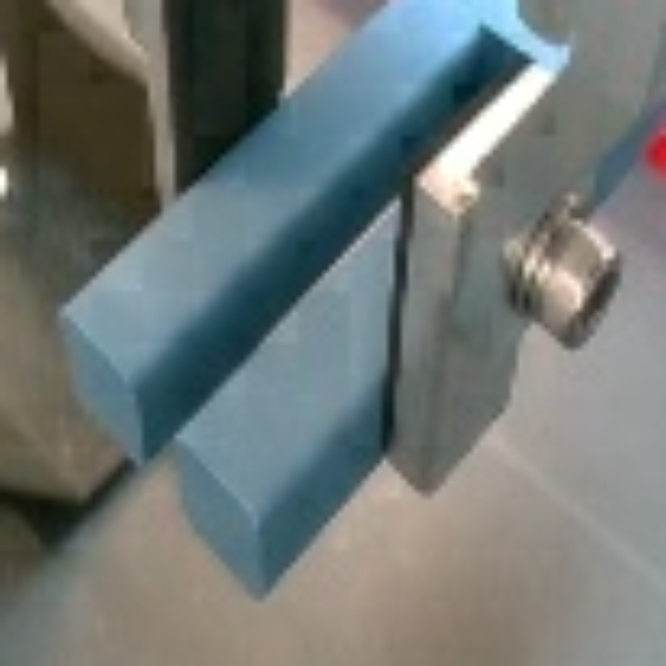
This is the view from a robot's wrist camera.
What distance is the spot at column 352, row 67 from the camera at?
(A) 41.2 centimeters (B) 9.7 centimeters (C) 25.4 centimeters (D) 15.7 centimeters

D

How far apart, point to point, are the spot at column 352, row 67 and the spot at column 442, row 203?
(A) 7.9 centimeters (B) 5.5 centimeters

B

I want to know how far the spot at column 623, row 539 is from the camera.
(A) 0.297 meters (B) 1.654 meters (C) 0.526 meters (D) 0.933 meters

A

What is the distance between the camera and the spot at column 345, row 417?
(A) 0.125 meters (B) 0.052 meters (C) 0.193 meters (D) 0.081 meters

A

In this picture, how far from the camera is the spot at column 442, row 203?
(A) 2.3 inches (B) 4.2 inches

B

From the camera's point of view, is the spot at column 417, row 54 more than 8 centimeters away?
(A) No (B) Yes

B

